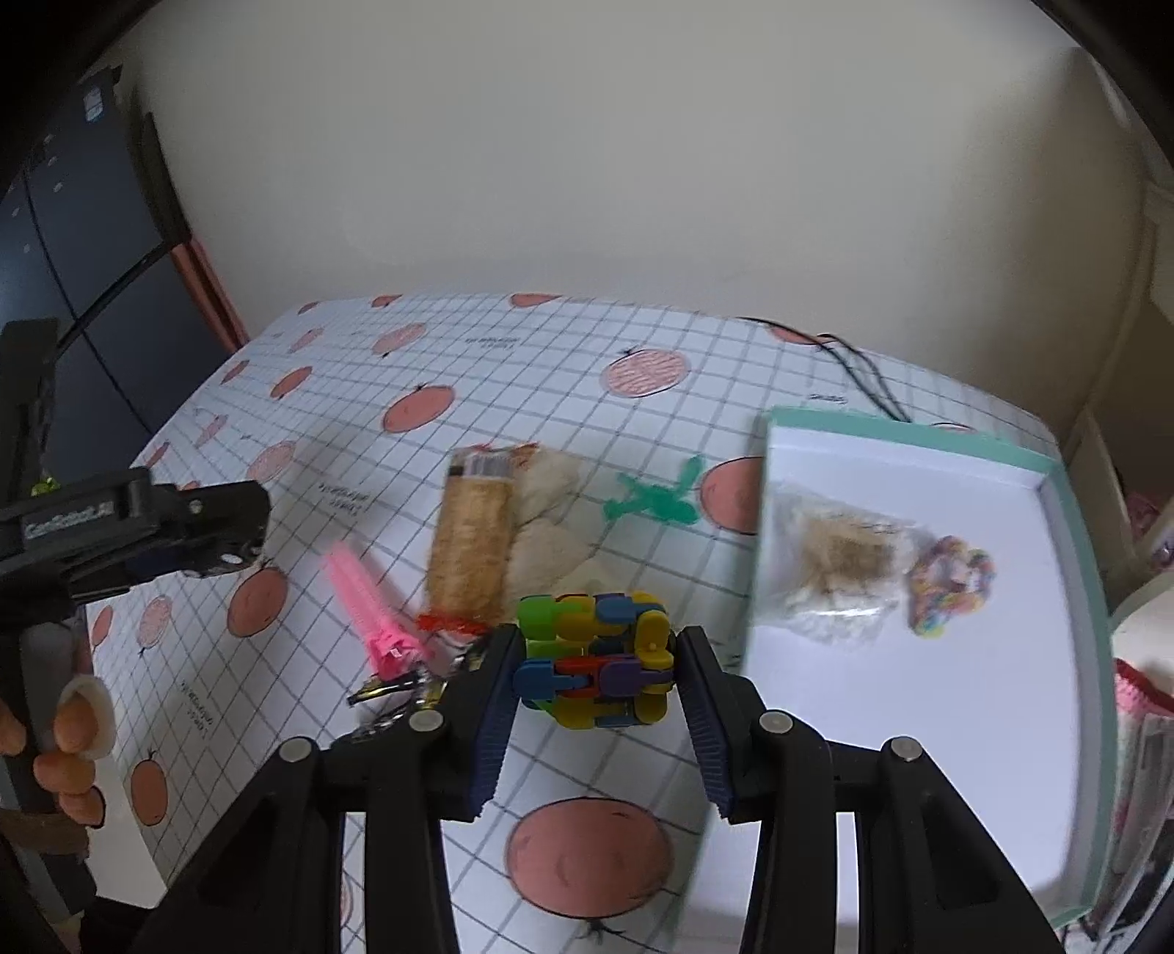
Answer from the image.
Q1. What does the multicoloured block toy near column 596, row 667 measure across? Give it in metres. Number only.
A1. 0.037

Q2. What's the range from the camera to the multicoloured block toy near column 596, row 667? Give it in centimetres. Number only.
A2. 10.4

